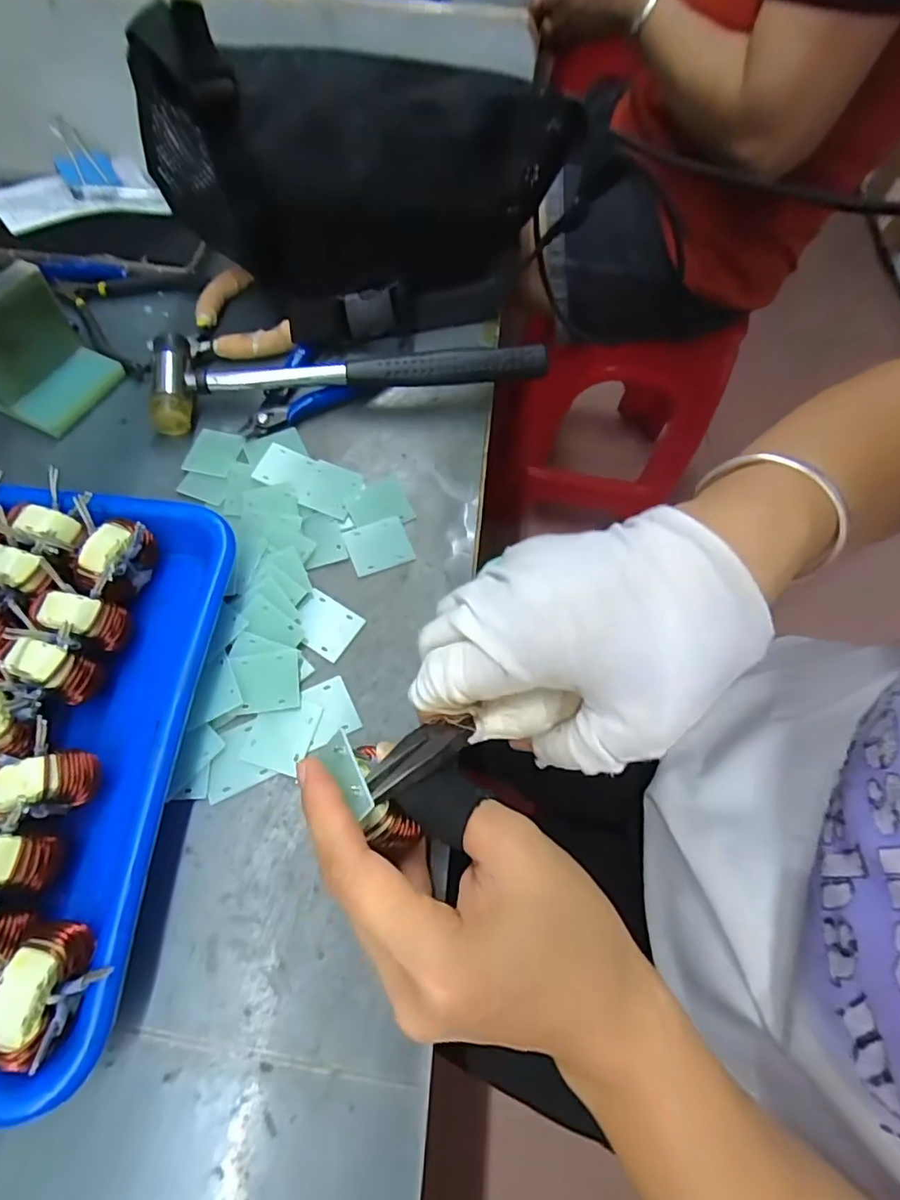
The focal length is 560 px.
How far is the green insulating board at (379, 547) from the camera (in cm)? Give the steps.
Edge pixels: (348, 555), (408, 537)
Actual size across the line of sight ~ 3.6 cm
Size in pixels = sqrt((408 - 348)**2 + (555 - 537)**2) = 63 px
Depth = focal length * actual size / size in pixels = 560 * 3.6 / 63 = 32.0 cm
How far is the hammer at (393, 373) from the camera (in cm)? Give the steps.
Edge pixels: (152, 371), (546, 371)
Actual size across the line of sight ~ 25.5 cm
Size in pixels = 546 - 152 = 394 px
Depth = focal length * actual size / size in pixels = 560 * 25.5 / 394 = 36.2 cm
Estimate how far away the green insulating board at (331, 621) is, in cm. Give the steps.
Edge pixels: (300, 605), (353, 640)
Actual size across the line of sight ~ 3.4 cm
Size in pixels = sqrt((353 - 300)**2 + (640 - 605)**2) = 64 px
Depth = focal length * actual size / size in pixels = 560 * 3.4 / 64 = 29.8 cm
